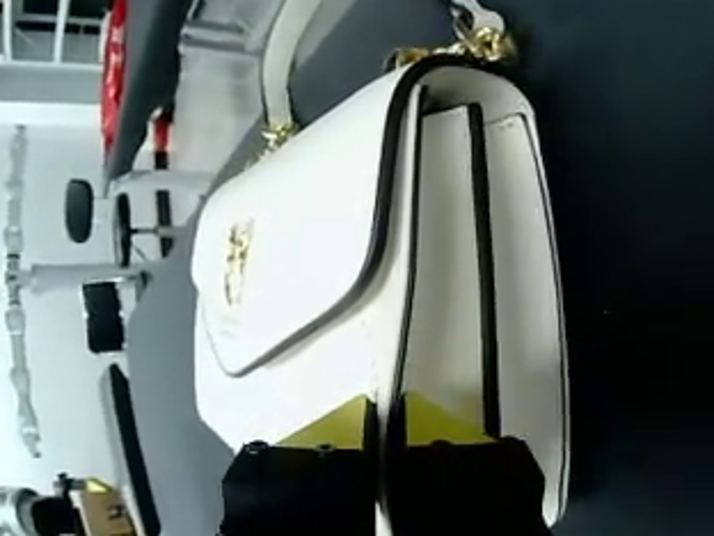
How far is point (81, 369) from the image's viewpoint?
2883mm

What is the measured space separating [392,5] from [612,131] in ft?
0.411

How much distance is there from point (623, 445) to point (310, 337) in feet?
0.331

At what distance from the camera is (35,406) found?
8.566ft

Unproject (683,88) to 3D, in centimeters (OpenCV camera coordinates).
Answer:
(8.6, -4.5, 10.0)

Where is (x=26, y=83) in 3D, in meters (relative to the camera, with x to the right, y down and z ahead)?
(-2.582, -1.321, 2.896)

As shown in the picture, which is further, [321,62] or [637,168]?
[321,62]

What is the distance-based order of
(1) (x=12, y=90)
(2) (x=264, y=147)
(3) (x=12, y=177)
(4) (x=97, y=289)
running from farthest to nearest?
1. (1) (x=12, y=90)
2. (3) (x=12, y=177)
3. (4) (x=97, y=289)
4. (2) (x=264, y=147)

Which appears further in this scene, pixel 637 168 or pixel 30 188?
pixel 30 188

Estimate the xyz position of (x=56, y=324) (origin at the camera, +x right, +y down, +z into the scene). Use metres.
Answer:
(-2.064, 0.438, 2.860)

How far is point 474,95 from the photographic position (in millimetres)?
132

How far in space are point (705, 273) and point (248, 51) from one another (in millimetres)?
2008

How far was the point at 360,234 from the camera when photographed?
0.394ft

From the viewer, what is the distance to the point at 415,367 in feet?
0.404

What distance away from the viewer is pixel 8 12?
2.185 meters

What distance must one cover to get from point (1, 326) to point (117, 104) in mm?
2478

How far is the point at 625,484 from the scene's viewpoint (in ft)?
0.389

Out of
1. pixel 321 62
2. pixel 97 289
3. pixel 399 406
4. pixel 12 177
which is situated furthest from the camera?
pixel 12 177

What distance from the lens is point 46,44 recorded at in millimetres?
2969

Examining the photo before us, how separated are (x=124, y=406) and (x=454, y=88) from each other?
5.791 feet

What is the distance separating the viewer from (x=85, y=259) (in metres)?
3.116

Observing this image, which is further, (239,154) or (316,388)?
(239,154)

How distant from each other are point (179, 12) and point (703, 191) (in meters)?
0.925
